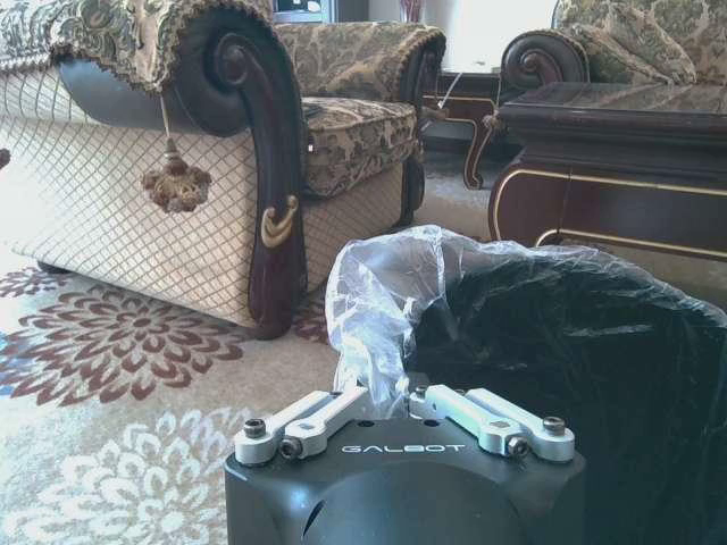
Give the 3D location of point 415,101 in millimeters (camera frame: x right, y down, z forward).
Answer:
(157, -562, 1406)

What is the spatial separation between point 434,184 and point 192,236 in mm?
1448

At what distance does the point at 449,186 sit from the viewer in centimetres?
209.5

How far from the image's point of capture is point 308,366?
910 millimetres

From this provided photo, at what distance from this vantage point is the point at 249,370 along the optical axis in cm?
89.2

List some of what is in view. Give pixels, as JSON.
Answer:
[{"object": "black trash bin", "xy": [545, 342]}]

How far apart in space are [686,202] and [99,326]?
3.814 ft

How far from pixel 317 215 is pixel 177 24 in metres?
0.504

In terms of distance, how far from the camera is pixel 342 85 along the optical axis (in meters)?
1.370

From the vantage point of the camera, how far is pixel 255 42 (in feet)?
2.357

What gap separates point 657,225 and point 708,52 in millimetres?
1768

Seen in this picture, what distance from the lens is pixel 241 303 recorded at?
89.4 cm

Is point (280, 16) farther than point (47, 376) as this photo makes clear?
Yes

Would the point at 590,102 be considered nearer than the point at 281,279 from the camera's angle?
Yes

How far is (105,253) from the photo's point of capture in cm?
102.9

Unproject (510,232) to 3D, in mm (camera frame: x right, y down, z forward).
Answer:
(256, -84, 786)

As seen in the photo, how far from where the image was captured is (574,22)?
2.041m

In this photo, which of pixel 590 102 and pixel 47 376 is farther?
pixel 47 376
